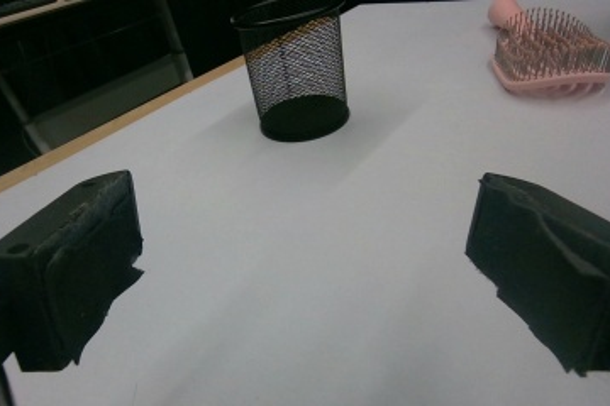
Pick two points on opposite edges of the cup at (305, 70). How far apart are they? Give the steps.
True size ≈ 7.8 cm
Edge pixels: (248, 72), (343, 69)
Apparent size = √((343 - 248)² + (72 - 69)²) = 95 px
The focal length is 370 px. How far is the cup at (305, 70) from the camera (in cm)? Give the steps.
Distance from the camera = focal length · true size / apparent size = 370 · 7.8 / 95 = 30.4 cm
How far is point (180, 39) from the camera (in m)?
1.777
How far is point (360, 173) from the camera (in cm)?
26.7
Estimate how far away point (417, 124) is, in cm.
30.6
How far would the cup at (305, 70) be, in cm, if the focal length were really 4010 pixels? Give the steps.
Distance from the camera = focal length · true size / apparent size = 4010 · 7.8 / 95 = 329.2 cm
